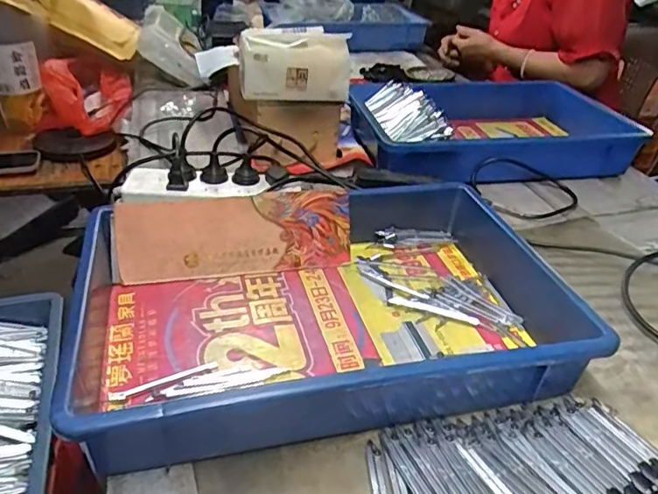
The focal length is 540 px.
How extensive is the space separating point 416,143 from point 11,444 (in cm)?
58.0

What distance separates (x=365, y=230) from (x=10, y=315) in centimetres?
44.1

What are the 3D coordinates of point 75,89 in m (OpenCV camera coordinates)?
(-0.424, -0.263, 0.909)

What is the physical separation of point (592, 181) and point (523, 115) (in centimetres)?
23.7

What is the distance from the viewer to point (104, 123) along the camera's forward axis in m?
0.97

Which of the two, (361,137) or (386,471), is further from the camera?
(361,137)

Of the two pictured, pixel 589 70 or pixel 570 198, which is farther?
pixel 589 70

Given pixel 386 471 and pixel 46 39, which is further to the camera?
pixel 46 39

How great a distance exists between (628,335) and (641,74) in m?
0.97

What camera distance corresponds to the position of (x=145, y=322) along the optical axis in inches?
19.99

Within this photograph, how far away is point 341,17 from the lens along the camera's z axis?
1.28 metres

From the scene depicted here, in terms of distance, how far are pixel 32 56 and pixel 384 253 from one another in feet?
2.23

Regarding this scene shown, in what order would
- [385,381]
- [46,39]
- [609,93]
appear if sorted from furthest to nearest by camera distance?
[609,93] > [46,39] > [385,381]

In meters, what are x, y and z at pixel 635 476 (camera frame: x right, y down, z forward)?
(0.218, 0.163, 0.385)

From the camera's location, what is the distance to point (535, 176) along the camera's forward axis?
2.670 ft

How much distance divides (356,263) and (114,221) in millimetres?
257

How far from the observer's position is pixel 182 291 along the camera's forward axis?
0.55 m

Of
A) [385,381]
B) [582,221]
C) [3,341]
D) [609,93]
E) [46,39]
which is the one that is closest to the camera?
[385,381]

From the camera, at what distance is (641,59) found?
1.26 metres

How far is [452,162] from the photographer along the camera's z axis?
2.525 feet

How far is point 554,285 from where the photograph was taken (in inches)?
20.14

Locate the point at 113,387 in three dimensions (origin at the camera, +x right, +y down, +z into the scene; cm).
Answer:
(-17.6, 11.5, 44.3)

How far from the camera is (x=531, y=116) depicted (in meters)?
0.99
